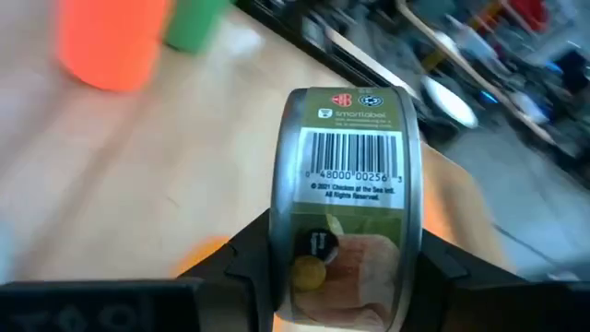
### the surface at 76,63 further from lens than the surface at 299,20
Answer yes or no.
no

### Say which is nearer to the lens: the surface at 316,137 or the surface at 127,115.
The surface at 316,137 is nearer the lens.

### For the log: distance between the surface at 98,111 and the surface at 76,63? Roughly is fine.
Estimated: 0.04 m.

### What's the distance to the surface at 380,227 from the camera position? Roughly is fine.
Estimated at 0.07 m.

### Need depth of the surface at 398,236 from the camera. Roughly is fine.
Approximately 0.07 m.

